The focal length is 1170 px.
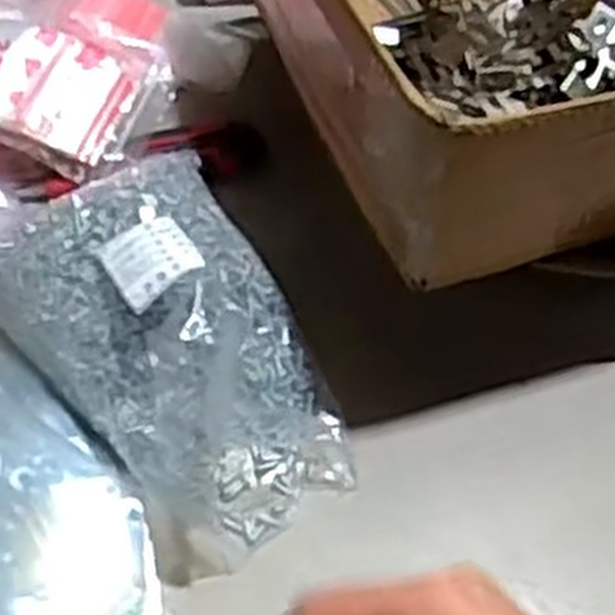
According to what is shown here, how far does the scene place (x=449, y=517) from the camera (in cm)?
61.3

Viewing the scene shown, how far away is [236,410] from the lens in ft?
2.054

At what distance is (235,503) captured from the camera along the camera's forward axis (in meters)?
0.609

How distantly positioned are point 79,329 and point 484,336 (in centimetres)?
22.4

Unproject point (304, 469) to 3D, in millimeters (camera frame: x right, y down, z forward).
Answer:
(-1, 85, 621)

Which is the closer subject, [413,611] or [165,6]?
[413,611]

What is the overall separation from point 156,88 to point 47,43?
7.0 centimetres

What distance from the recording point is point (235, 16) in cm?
81.4

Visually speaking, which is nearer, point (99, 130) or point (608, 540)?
point (608, 540)

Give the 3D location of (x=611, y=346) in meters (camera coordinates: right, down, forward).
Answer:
(0.178, 0.023, 0.676)

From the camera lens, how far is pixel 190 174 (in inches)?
26.97

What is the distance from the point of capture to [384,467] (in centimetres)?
62.6

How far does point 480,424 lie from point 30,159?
312 millimetres

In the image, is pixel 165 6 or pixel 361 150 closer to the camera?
pixel 361 150

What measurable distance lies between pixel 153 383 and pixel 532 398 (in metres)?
0.217

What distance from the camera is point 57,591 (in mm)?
549

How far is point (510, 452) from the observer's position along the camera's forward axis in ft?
2.118

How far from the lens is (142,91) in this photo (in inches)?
28.66

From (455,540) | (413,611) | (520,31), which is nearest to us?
(413,611)

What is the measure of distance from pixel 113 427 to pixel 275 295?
112 mm

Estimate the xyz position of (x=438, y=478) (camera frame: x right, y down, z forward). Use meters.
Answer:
(0.070, 0.092, 0.628)

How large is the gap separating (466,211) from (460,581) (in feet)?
0.689

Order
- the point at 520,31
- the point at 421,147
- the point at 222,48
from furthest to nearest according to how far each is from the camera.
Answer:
1. the point at 222,48
2. the point at 520,31
3. the point at 421,147
